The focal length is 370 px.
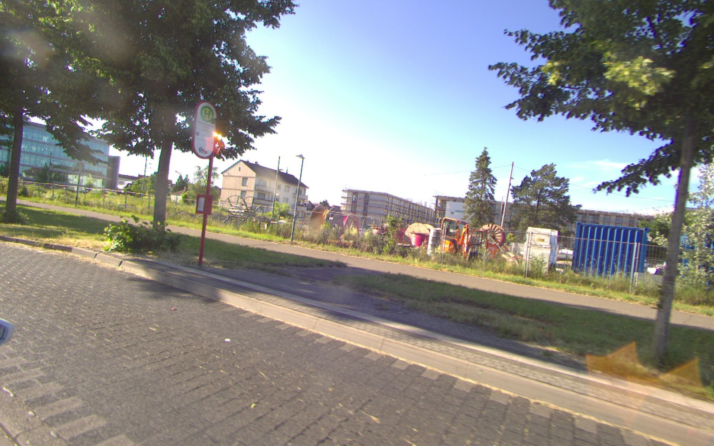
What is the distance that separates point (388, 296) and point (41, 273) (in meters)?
6.32

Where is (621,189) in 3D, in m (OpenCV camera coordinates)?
(4.00, -0.64, 5.57)

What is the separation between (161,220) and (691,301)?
16705 millimetres

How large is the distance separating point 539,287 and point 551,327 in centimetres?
748

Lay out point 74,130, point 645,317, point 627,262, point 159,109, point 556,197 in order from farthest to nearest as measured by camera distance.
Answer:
point 556,197 > point 74,130 > point 627,262 > point 645,317 > point 159,109

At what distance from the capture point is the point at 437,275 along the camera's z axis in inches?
538

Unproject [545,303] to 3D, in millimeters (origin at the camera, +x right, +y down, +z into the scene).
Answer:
(4828, 1764, 9479)

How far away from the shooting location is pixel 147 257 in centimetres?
871

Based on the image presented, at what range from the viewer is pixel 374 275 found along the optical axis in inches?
424

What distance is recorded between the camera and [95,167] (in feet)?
54.8

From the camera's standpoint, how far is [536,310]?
824cm

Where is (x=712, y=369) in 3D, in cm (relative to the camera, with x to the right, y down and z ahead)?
(474, 176, 492)

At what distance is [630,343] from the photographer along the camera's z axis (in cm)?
593

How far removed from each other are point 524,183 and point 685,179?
234 feet

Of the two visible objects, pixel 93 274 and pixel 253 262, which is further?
pixel 253 262

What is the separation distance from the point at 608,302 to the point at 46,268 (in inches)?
578

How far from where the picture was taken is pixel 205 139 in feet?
26.3

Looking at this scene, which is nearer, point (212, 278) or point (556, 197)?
point (212, 278)

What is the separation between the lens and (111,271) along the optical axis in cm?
718

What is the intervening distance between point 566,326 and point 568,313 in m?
1.57

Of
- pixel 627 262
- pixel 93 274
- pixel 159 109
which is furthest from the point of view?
pixel 627 262

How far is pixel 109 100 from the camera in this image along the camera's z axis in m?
9.08

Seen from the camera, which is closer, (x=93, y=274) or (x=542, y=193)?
(x=93, y=274)
